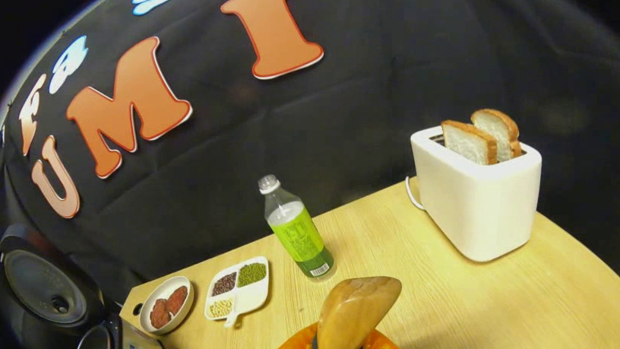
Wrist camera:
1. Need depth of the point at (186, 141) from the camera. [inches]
Approximately 20.9 inches.
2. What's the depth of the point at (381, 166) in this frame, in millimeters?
Close to 604 millimeters.
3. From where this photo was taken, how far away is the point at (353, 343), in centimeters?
Roughly 8.3 centimeters from the viewpoint.
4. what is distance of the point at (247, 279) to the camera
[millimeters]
About 458 millimeters.
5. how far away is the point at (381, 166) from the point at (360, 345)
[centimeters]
About 55.4 centimeters.
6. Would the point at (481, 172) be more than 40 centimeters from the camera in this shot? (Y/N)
N
